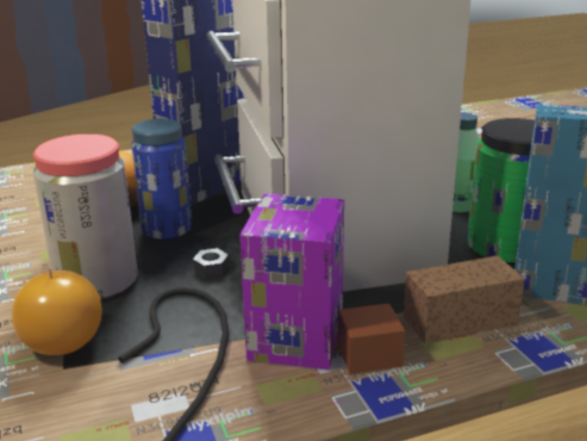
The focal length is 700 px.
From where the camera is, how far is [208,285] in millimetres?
729

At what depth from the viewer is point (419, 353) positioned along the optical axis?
0.622 metres

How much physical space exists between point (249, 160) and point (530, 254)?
1.051ft

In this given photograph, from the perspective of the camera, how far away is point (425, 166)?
26.52 inches

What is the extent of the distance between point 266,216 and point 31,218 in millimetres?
423

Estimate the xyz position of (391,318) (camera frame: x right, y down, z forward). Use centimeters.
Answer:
(8.4, 8.4, 60.2)

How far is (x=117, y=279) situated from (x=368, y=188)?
266 millimetres

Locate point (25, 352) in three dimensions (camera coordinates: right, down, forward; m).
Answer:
(-0.242, 0.119, 0.631)

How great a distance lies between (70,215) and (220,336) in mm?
181

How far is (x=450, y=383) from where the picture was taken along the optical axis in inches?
23.07

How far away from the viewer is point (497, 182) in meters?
0.721

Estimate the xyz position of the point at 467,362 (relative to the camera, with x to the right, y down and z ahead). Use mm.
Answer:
(151, 123, 610)

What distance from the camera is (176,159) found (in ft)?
2.556

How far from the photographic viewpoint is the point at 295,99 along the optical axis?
614mm

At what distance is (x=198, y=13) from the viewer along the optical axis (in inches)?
32.39

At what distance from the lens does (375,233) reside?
0.693 m
